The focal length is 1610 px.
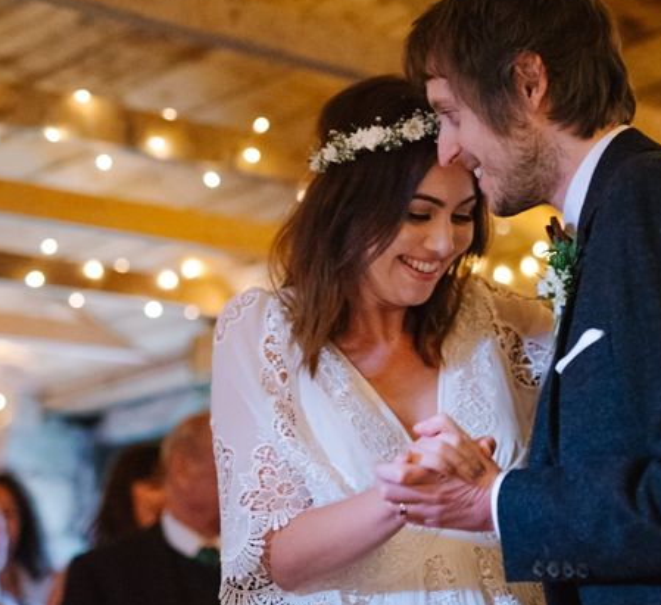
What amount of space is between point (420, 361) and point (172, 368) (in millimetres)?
6491

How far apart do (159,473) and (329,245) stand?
3.04 metres

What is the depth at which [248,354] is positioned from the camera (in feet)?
8.10

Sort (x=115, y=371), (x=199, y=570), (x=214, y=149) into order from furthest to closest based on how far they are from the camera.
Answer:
(x=115, y=371) > (x=214, y=149) > (x=199, y=570)

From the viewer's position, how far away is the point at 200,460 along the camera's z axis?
4.16 m

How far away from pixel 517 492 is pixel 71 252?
247 inches

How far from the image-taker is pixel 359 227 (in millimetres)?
2555

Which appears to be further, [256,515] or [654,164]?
[256,515]

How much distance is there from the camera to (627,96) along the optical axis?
2.03 meters

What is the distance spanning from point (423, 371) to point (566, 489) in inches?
32.8

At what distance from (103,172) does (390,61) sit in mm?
2062

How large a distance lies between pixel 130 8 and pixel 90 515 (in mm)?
5529

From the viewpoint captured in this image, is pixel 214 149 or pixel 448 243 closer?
pixel 448 243

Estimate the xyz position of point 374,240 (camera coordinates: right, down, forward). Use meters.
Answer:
(0.07, -0.10, 2.53)

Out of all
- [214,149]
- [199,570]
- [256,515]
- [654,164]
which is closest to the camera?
[654,164]

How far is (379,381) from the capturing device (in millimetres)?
2525

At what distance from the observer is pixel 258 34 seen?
16.1ft

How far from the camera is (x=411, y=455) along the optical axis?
1.88m

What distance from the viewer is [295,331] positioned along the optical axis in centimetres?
250

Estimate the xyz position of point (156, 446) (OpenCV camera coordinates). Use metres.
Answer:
(-0.61, 0.50, 5.65)

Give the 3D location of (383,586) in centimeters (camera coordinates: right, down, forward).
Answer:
(8, 41, 235)

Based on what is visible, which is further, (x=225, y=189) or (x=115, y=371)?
(x=115, y=371)

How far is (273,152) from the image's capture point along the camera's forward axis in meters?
6.17
